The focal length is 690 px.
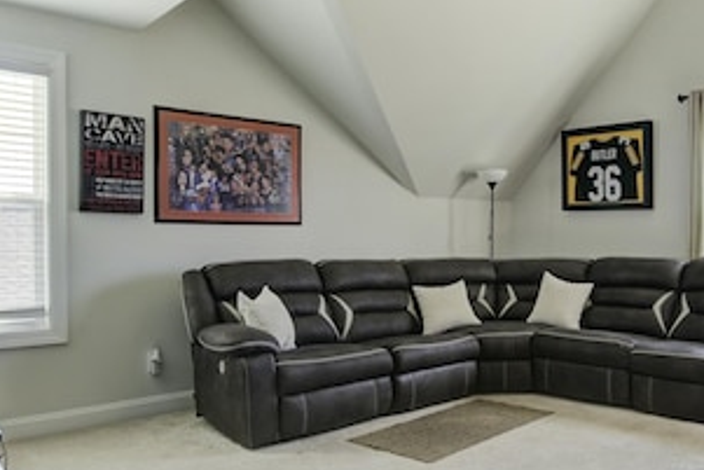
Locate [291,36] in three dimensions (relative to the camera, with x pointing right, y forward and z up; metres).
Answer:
(-0.35, 4.71, 1.28)

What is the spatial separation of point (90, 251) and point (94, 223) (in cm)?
17

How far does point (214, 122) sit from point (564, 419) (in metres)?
2.97

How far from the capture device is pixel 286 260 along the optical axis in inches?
190

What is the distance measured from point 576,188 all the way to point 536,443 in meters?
2.90

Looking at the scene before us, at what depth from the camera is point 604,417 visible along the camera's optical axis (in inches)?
155

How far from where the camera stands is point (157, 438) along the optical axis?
401 cm

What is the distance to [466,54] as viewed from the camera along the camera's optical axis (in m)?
4.80

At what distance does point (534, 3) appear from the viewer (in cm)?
470

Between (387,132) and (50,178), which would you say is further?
(387,132)

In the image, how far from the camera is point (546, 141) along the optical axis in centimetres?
601

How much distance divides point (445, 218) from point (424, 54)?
1.77 m

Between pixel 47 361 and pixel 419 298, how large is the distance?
239cm

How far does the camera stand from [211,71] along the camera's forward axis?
16.0 ft

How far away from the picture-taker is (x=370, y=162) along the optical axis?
18.3 ft

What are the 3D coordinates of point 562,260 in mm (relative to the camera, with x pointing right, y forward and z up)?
(1716, 5363, -207)

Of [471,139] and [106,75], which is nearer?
[106,75]

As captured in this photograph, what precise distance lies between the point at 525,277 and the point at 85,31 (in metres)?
3.44

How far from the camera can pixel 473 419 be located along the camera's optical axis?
4.02m

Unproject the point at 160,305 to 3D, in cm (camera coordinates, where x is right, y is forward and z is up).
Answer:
(-117, 467, -46)

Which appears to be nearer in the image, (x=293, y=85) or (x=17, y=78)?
(x=17, y=78)
